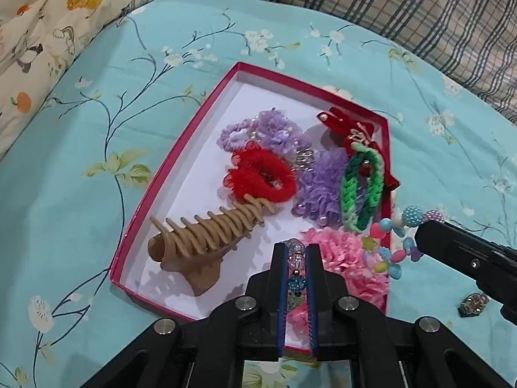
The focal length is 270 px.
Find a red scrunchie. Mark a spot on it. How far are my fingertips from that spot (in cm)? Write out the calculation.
Where the fingertips would meet: pixel (294, 252), depth ≈ 13.1 cm
Red scrunchie: pixel (261, 174), depth ≈ 23.5 cm
Ahead = object depth − fingertip depth = 23.5 − 13.1 = 10.4 cm
Right of the fingertips ≈ -3.0 cm
Down from the fingertips ≈ -4.3 cm
Distance = √(ahead² + right² + down²) = √(10.4² + (-3.0)² + (-4.3)²) = 11.6 cm
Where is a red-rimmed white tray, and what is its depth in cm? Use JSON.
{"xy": [185, 187], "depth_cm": 22.6}
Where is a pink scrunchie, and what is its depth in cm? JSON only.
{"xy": [340, 247], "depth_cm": 20.4}
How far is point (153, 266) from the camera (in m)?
0.182
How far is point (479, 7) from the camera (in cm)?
35.8
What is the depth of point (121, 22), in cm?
28.9
